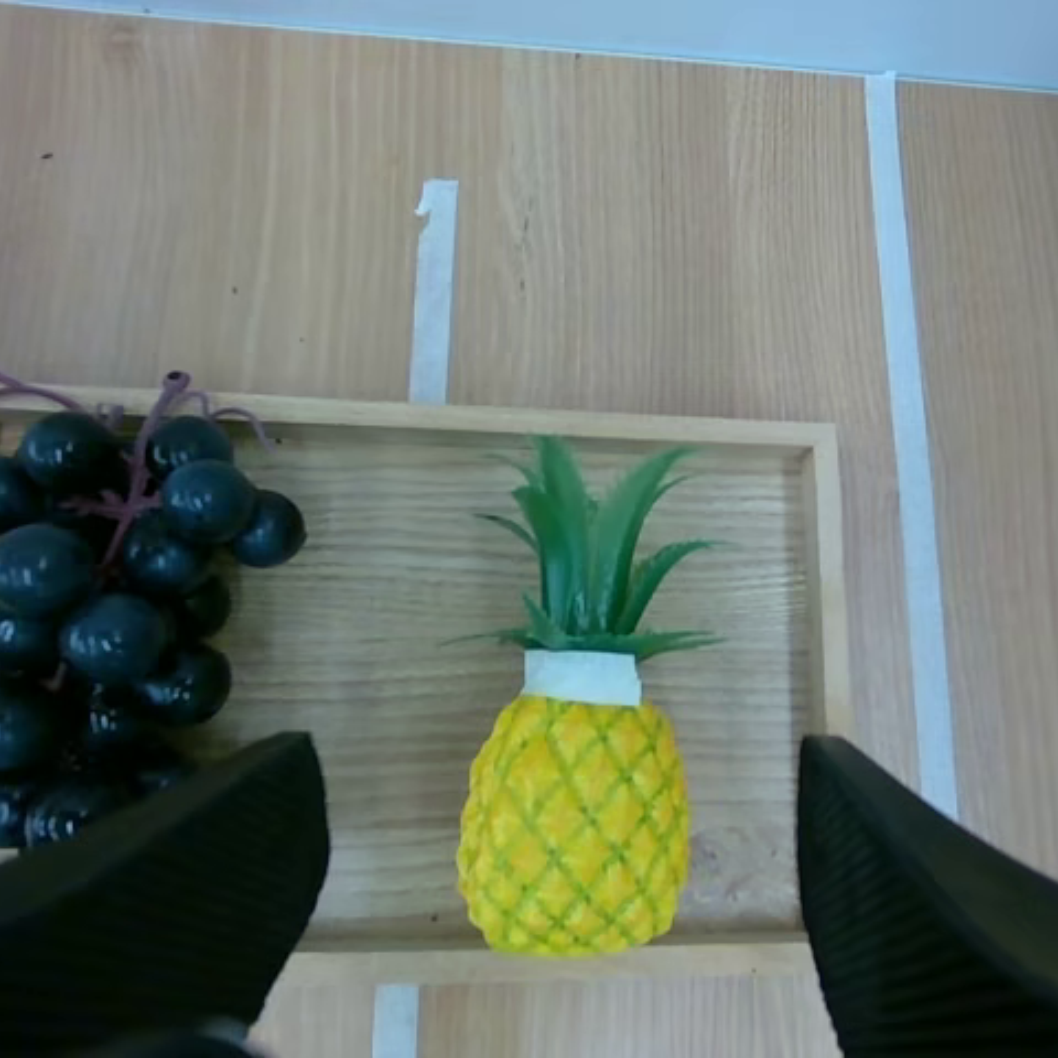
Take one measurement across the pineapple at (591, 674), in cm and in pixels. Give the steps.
True size ≈ 11.0 cm
Edge pixels: (571, 955), (605, 498)
Apparent size = √((605 − 571)² + (955 − 498)²) = 458 px
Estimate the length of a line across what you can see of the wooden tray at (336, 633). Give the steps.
True size ≈ 15.8 cm
Edge pixels: (508, 979), (537, 413)
Apparent size = √((537 − 508)² + (979 − 413)²) = 567 px
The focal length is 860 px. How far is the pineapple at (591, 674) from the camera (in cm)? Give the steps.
Distance = focal length × true size ÷ apparent size = 860 × 11.0 ÷ 458 = 20.7 cm
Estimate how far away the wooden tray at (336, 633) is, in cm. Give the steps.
Distance = focal length × true size ÷ apparent size = 860 × 15.8 ÷ 567 = 24.0 cm
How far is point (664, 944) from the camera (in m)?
0.231
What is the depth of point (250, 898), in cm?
9.6
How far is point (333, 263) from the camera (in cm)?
28.7
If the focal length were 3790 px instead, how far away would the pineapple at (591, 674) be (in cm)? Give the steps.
Distance = focal length × true size ÷ apparent size = 3790 × 11.0 ÷ 458 = 91.0 cm
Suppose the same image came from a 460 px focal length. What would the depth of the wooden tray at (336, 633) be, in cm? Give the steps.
Distance = focal length × true size ÷ apparent size = 460 × 15.8 ÷ 567 = 12.8 cm
